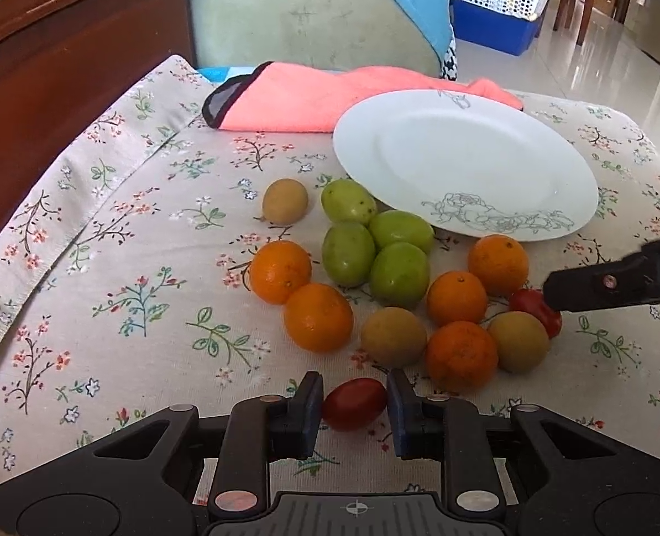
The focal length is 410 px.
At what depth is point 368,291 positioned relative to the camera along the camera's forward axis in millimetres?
215

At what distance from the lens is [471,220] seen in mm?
235

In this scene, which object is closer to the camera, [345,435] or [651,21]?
[345,435]

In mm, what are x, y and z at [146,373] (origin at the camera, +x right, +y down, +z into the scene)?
(-90, 51, 183)

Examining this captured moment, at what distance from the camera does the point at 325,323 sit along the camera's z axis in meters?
0.177

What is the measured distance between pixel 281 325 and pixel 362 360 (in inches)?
1.74

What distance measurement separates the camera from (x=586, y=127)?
0.373 metres

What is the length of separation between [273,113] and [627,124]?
1.371ft

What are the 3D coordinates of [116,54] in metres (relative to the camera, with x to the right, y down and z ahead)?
(-0.207, -0.204, 0.318)

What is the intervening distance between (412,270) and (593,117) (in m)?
0.383

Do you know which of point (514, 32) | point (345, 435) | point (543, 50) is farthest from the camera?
point (543, 50)

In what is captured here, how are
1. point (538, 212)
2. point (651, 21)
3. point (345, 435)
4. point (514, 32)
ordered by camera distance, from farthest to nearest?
1. point (651, 21)
2. point (514, 32)
3. point (538, 212)
4. point (345, 435)

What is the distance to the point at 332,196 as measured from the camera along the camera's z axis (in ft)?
0.778

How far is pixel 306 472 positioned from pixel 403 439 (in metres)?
0.075

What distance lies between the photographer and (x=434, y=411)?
9.9 centimetres

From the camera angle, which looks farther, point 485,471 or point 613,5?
point 613,5

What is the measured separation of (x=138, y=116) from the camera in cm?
32.8

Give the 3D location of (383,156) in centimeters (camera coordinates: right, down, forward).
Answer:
(3.8, -8.2, 29.1)

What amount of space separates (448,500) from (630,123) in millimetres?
536

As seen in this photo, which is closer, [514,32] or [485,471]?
[485,471]

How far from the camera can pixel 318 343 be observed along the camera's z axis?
0.179 meters

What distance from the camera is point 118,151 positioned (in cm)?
30.5

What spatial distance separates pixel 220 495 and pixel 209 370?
0.129 meters
